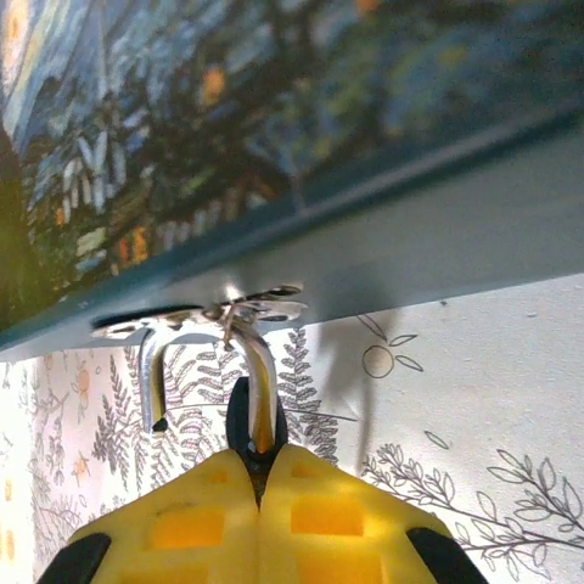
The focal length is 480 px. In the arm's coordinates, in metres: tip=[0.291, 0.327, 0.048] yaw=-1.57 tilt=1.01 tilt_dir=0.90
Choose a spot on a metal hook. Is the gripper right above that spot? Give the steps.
Metal hook: at (254, 420)
Spot straight below the gripper: (365, 447)
Error right in the picture: about 0.001 m
Error up in the picture: about 0.011 m
Picture right, in the arm's axes = (cos(yaw), sin(yaw)) = (cos(-1.57), sin(-1.57)) = (0.001, -1.000)
Picture up, in the arm's axes = (-sin(yaw), cos(yaw)) = (1.000, 0.001)
Move = error right * picture right + error up * picture up = 0.001 * (0.001, -1.000) + 0.011 * (1.000, 0.001) = (0.011, -0.001) m
Target = tip + move = (0.291, 0.327) + (0.011, -0.001) = (0.302, 0.326) m
Length of the move = sqrt(0.011^2 + (-0.001)^2) = 0.011 m
Lined up (within 0.02 m)? 0.011 < 0.02, so yes
